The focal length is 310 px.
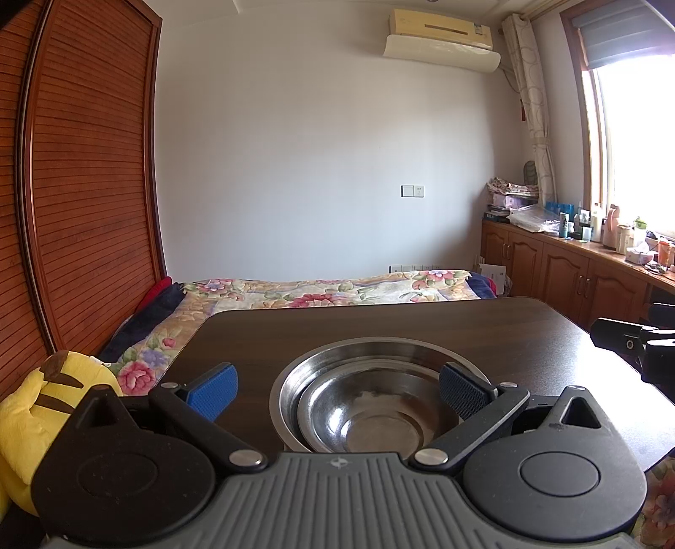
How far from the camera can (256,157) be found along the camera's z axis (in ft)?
6.45

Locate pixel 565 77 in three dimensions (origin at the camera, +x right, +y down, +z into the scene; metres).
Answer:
(1.478, -1.450, 1.298)

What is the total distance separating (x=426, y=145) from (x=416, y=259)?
33.34 inches

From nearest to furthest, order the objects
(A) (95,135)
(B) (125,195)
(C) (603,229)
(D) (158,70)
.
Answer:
(A) (95,135), (B) (125,195), (C) (603,229), (D) (158,70)

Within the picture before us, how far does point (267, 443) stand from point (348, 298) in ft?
3.57

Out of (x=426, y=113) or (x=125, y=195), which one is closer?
(x=125, y=195)

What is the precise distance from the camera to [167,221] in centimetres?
204.1

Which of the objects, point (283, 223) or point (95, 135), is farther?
point (283, 223)

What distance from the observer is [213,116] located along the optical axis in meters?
1.83

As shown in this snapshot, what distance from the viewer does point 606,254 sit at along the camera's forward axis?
1097 millimetres

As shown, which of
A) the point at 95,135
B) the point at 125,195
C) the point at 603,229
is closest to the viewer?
the point at 95,135

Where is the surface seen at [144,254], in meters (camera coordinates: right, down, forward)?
(-0.806, -0.168, 1.093)

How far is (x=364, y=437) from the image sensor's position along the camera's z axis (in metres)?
0.24

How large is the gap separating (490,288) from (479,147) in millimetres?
1266

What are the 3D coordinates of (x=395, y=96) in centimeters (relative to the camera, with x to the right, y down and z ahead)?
(36.8, -140.4, 188.4)

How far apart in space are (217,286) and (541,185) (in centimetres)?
209.9

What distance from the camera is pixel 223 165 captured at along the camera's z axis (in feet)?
6.43

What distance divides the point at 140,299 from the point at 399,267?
174.0cm

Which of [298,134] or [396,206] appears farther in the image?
[396,206]

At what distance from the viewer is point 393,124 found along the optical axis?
1956 millimetres

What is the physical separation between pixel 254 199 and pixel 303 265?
590 mm

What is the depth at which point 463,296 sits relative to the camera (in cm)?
131.4

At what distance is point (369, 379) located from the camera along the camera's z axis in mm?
280
